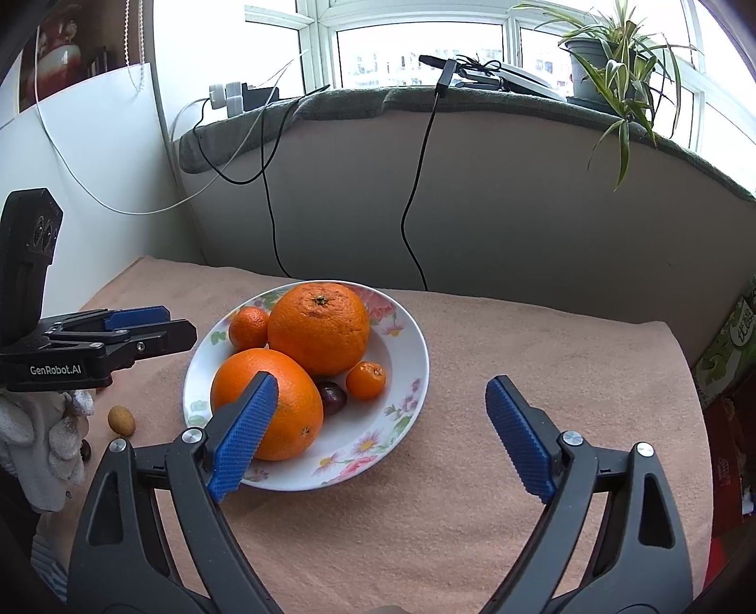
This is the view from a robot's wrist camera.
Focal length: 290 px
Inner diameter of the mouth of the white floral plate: 17cm
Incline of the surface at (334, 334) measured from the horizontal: 46°
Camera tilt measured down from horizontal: 42°
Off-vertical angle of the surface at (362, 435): 58°
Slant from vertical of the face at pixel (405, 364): 57°
